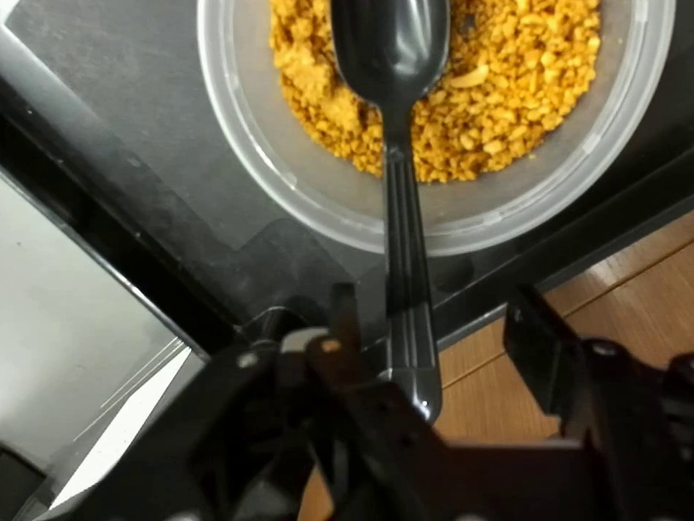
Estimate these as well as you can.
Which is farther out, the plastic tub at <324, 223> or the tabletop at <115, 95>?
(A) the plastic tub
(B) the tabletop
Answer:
B
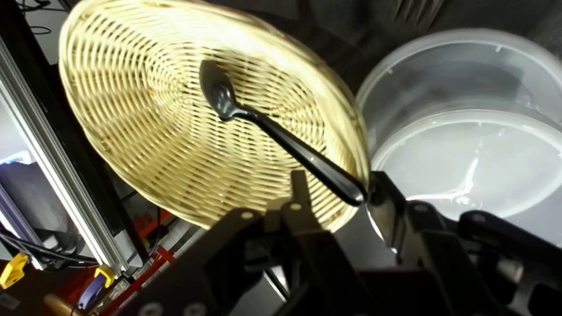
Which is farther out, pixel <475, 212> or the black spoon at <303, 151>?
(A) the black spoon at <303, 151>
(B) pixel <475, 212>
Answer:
A
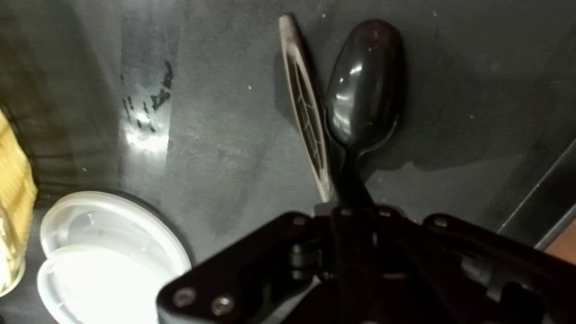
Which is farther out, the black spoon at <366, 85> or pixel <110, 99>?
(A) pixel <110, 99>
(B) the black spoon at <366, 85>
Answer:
A
